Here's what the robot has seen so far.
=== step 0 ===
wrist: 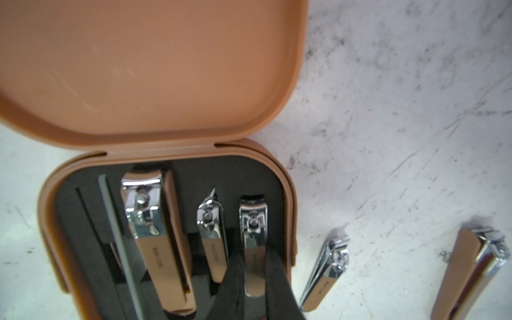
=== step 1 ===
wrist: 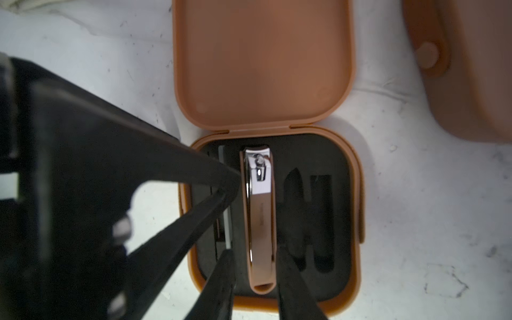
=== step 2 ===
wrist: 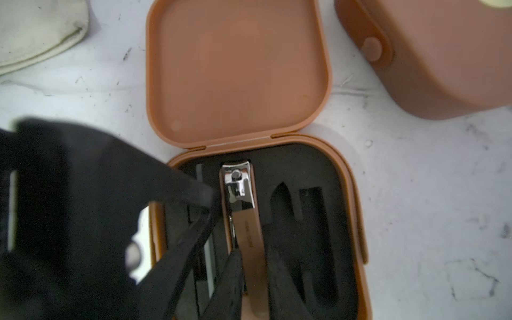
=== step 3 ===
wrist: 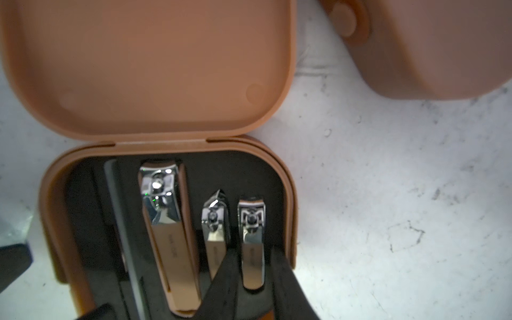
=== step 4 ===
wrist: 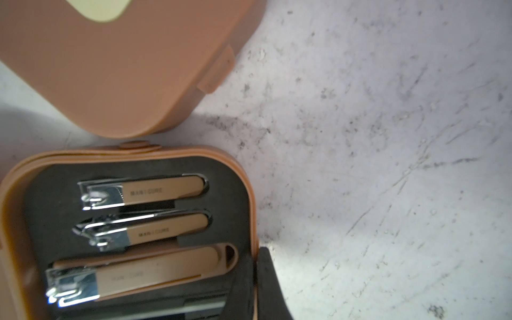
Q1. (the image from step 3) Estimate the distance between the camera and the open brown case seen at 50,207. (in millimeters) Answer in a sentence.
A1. The open brown case seen at 50,207 appears at a camera distance of 75 millimeters.

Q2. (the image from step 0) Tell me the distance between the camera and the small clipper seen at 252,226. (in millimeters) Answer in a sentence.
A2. The small clipper seen at 252,226 is at a depth of 83 millimeters.

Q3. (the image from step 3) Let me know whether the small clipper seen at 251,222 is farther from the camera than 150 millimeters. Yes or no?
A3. no

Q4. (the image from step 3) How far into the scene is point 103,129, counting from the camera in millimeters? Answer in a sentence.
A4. Point 103,129 is at a depth of 77 millimeters.

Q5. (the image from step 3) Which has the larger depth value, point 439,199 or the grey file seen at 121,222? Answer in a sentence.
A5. Measured from the camera, the farther of point 439,199 and the grey file seen at 121,222 is point 439,199.

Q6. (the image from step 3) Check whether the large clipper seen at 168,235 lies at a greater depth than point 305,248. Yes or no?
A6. no

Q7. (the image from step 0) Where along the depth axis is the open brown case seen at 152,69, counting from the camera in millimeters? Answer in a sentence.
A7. From the look of it, the open brown case seen at 152,69 is 67 millimeters from the camera.

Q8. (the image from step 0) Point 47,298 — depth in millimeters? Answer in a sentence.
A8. The camera sees point 47,298 at a depth of 106 millimeters.

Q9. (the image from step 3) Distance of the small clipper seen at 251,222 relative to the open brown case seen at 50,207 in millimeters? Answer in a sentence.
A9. The open brown case seen at 50,207 and the small clipper seen at 251,222 sit about 86 millimeters from each other.

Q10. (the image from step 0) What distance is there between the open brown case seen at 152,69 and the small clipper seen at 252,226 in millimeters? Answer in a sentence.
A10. From the open brown case seen at 152,69 to the small clipper seen at 252,226 it is 73 millimeters.

